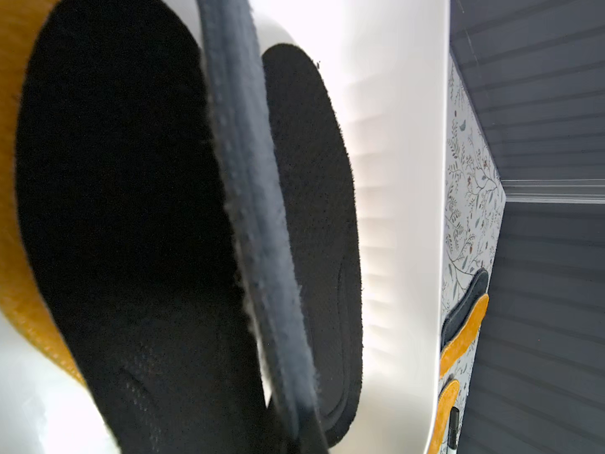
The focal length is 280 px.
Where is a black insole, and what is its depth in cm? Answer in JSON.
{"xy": [308, 143], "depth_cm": 15.7}
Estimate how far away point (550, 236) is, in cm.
63.3
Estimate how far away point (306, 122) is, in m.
0.154
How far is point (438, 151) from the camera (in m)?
0.173
